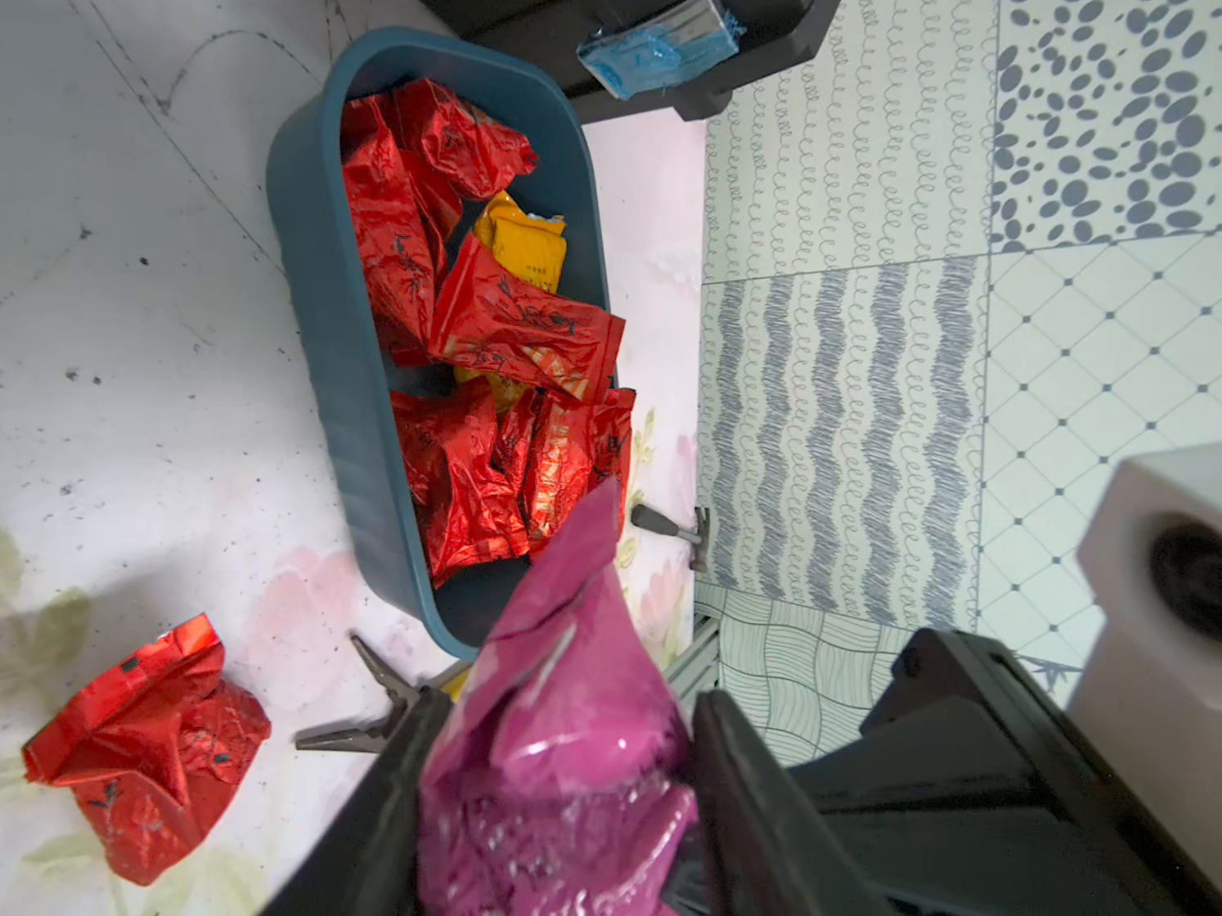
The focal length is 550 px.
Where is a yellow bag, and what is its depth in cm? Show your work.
Location: (525, 243)
Edges: (477, 219), (563, 259)
Span in pixels = √((563 - 477)² + (259 - 219)²) = 95 px
Real span ≈ 5.3 cm
Depth = focal length × real span / span in pixels = 550 × 5.3 / 95 = 30.7 cm
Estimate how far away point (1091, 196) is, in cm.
48.6
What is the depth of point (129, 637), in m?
0.192
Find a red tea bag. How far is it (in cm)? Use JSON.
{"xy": [476, 150], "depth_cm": 25.6}
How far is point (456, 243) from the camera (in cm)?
29.3
